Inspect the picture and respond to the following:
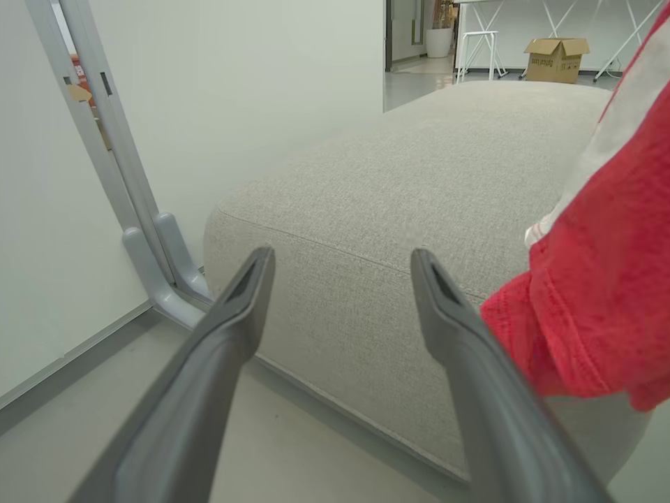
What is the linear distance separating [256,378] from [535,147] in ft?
1.91

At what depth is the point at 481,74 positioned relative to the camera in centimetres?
321.2

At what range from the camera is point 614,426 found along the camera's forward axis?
262 mm

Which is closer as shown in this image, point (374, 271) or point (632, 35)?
point (374, 271)

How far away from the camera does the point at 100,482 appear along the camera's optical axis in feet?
0.16

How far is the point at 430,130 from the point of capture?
0.57m

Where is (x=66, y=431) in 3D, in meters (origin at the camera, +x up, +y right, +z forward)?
(-0.297, -0.442, 0.548)

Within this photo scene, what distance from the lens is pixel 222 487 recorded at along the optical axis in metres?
0.47

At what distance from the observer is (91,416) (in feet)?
1.87

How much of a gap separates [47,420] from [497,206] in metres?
0.77

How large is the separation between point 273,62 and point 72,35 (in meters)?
0.42

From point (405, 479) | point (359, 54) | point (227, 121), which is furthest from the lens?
point (359, 54)

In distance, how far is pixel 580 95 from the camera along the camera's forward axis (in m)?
0.76

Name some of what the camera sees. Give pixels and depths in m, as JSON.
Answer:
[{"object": "garment", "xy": [654, 265], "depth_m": 0.137}, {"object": "seat", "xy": [388, 181], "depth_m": 0.422}, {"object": "grey frame leg", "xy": [150, 258], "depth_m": 0.665}]

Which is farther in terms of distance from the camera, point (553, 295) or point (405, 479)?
point (405, 479)

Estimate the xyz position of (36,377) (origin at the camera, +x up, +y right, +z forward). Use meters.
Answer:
(-0.214, -0.504, 0.560)

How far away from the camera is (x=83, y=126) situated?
0.53m

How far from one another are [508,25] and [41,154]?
3.64 meters
